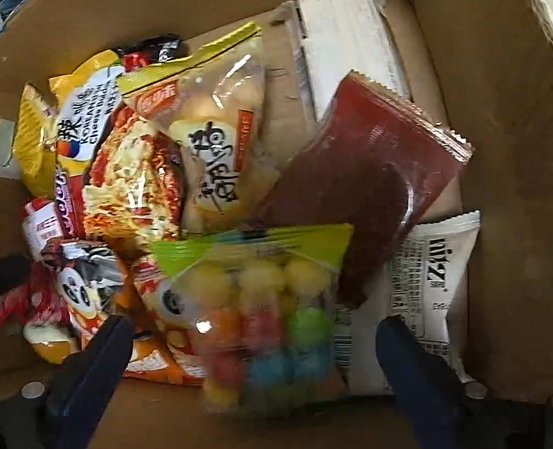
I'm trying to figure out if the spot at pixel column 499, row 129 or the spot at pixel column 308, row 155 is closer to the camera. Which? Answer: The spot at pixel column 499, row 129
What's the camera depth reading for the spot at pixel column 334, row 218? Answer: 13.5 cm
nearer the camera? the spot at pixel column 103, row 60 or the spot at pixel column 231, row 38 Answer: The spot at pixel column 231, row 38
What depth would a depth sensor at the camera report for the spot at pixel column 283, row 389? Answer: 12.6 cm
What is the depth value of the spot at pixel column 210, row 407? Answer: 13.4 cm
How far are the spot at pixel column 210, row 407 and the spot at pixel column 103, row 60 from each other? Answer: 23.2 cm
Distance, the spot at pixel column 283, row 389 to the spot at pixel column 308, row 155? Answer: 9.8 cm
